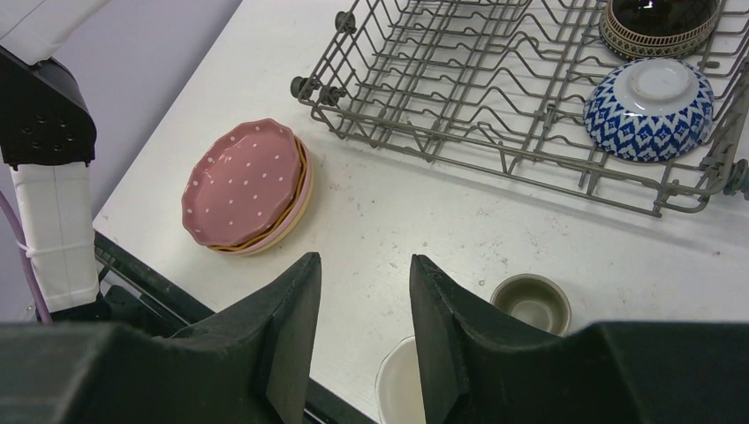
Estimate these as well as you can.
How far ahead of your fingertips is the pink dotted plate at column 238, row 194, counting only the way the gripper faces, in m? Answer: 0.276 m
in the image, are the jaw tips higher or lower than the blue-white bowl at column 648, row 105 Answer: Lower
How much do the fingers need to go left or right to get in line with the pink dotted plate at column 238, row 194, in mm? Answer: Left 181 mm
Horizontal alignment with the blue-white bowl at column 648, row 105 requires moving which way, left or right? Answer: Right
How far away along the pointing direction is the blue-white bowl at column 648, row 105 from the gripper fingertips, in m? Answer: 0.227 m
